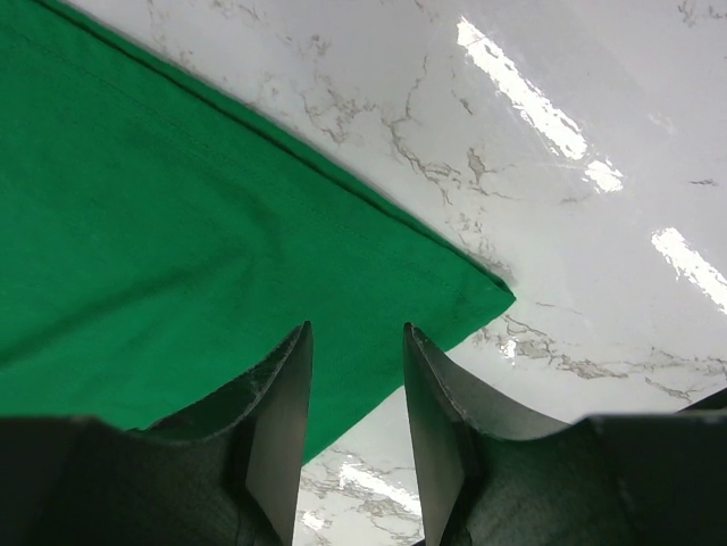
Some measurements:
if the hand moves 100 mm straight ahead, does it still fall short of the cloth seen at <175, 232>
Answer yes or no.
No
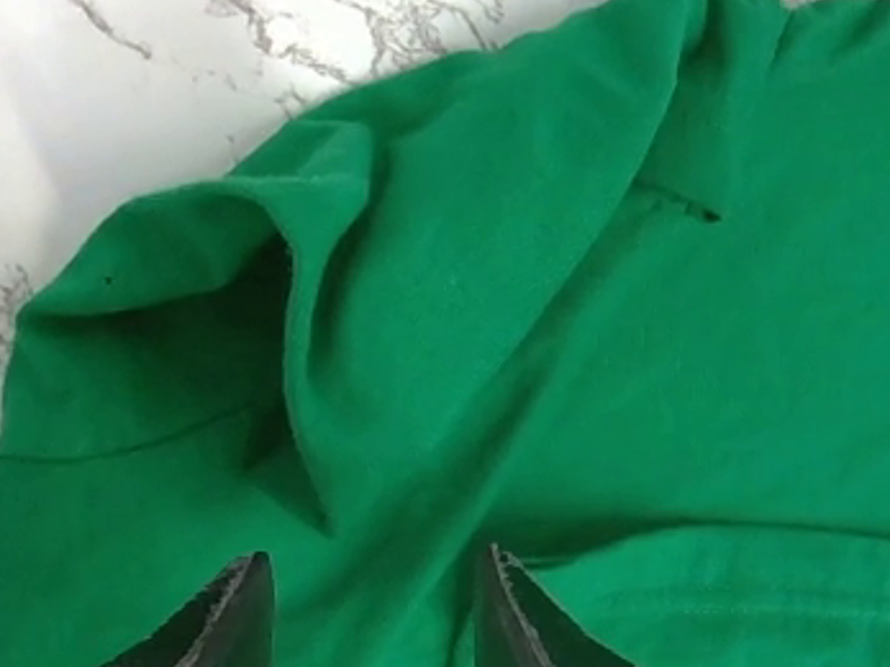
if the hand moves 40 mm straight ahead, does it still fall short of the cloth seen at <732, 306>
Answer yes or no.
Yes
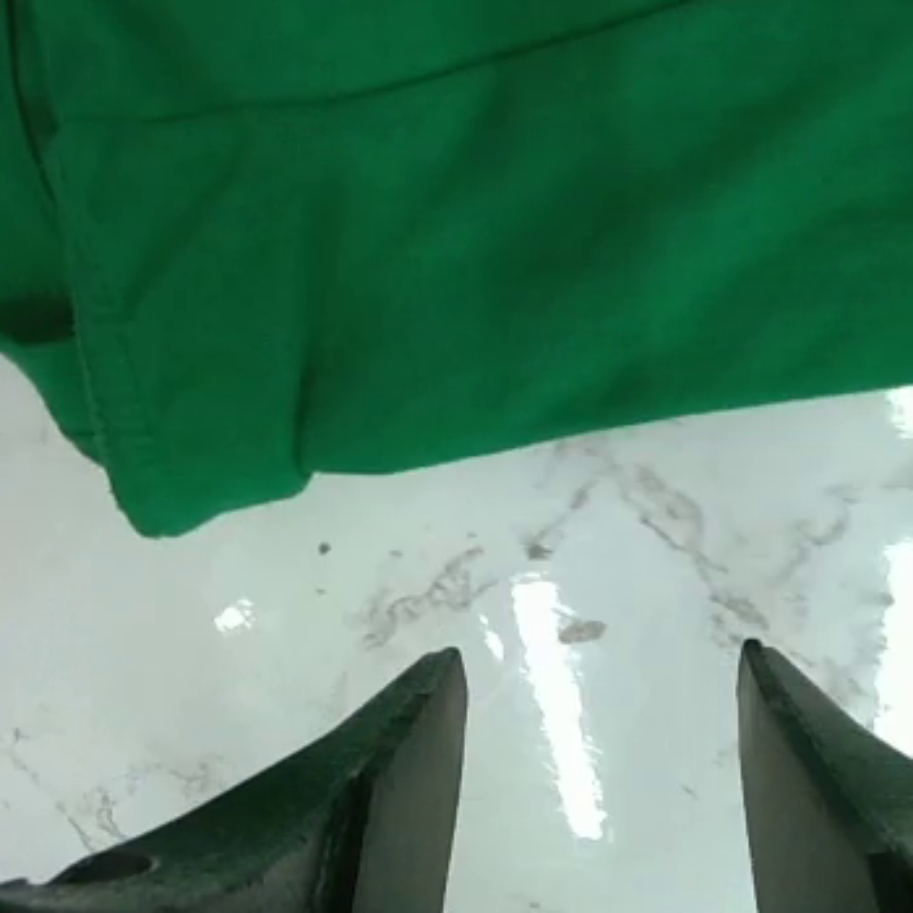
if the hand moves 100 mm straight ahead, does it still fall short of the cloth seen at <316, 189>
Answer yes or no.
No
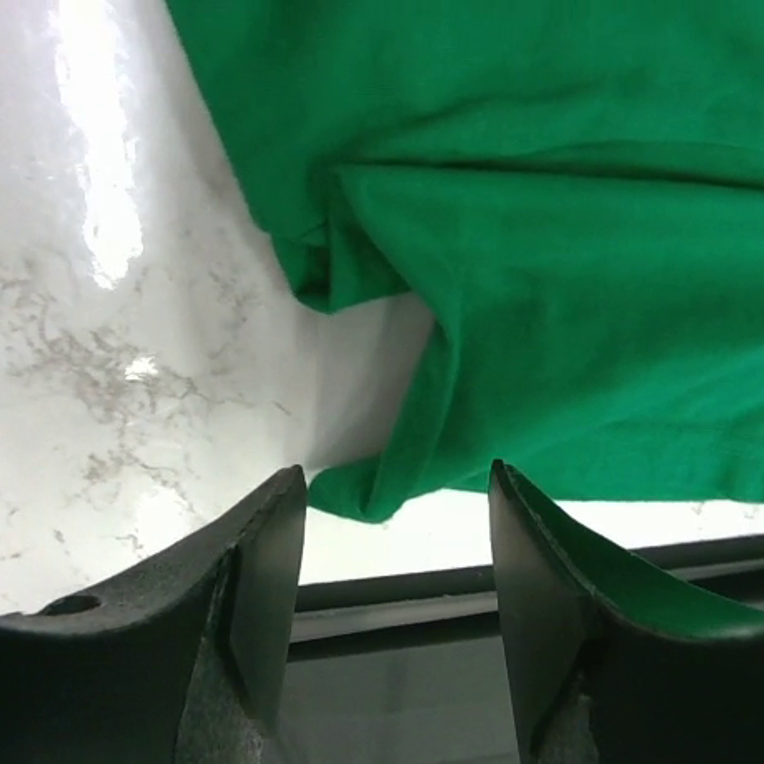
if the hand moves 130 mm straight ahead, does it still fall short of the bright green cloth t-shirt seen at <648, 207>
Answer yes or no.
No
